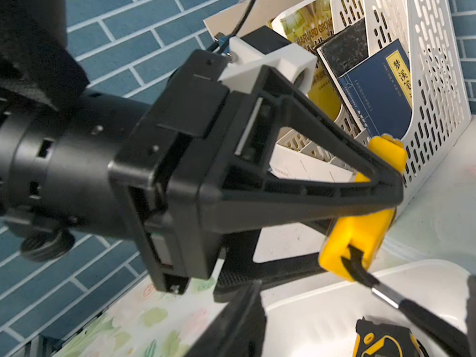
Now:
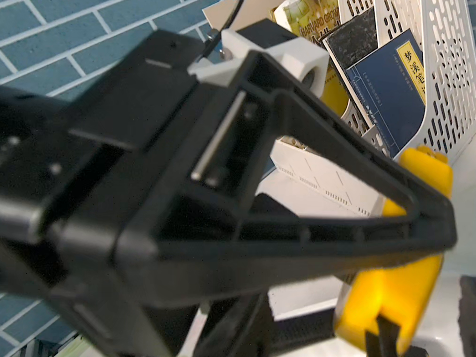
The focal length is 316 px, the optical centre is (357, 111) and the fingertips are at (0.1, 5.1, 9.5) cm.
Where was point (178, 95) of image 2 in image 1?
[218, 99]
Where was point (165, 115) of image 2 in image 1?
[213, 114]
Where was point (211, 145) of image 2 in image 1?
[244, 134]
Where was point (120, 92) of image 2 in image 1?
[181, 98]
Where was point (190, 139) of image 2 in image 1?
[231, 130]
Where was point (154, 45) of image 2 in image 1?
[195, 63]
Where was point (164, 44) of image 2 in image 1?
[202, 62]
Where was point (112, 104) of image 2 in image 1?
[178, 106]
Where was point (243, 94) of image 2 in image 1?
[261, 99]
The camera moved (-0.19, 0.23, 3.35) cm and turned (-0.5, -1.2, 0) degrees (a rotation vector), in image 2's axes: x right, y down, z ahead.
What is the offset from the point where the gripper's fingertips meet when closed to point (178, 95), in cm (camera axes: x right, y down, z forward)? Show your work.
Match in image 1: (218, 99)
Lens distortion: small
Without the rotation = (218, 99) rotated by (0.5, 1.2, 0) degrees = (226, 96)
Disparity in x = 226 - 178 = 48 px
Pixels from centre = 226 - 357 = -131 px
Depth = (focal length * move right - pixels from centre * move ahead) / disparity = (316 * (-0.19) - (-131) * 3.35) / 48 = (-60.04 - (-438.85)) / 48 = 378.81 / 48 = 7.9 cm
Right of the camera = (x - centre x) * depth / focal length = (178 - 357) * 7.9 / 316 = -4.5 cm
Down from the camera = (y - centre y) * depth / focal length = (95 - 111) * 7.9 / 316 = -0.4 cm
From the fingertips = (right, down, depth) - fingertips = (-4.5, -0.4, 7.9) - (0.1, 5.1, 9.5) = (-4.6, -5.5, -1.6) cm
Between the fingers? no
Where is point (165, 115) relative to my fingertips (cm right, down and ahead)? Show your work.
Match in image 1: (213, 114)
Lens distortion: small
Without the rotation = (213, 114) rotated by (0.5, 1.2, 0) degrees = (221, 111)
Disparity in x = 221 - 165 = 56 px
Pixels from centre = 221 - 357 = -136 px
Depth = (focal length * move right - pixels from centre * move ahead) / disparity = (316 * (-0.19) - (-136) * 3.35) / 56 = (-60.04 - (-455.6)) / 56 = 395.56 / 56 = 7.1 cm
Right of the camera = (x - centre x) * depth / focal length = (165 - 357) * 7.1 / 316 = -4.3 cm
Down from the camera = (y - centre y) * depth / focal length = (115 - 111) * 7.1 / 316 = 0.1 cm
From the fingertips = (right, down, depth) - fingertips = (-4.3, 0.1, 7.1) - (0.1, 5.1, 9.5) = (-4.4, -5.0, -2.4) cm
Between the fingers? no
